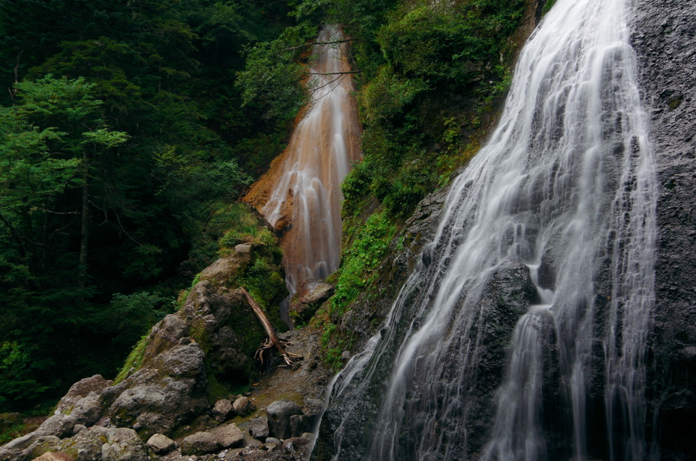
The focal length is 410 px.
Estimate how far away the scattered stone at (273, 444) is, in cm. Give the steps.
Opposite edges: (263, 444), (282, 444)
True size ≈ 28.6 cm
Apparent size = 282 − 263 = 19 px
Depth = focal length × true size ÷ apparent size = 410 × 28.6 ÷ 19 = 617.2 cm
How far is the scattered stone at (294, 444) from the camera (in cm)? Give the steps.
Opposite edges: (284, 448), (308, 440)
True size ≈ 39.1 cm
Apparent size = √((308 − 284)² + (448 − 440)²) = 25 px
Depth = focal length × true size ÷ apparent size = 410 × 39.1 ÷ 25 = 641.2 cm
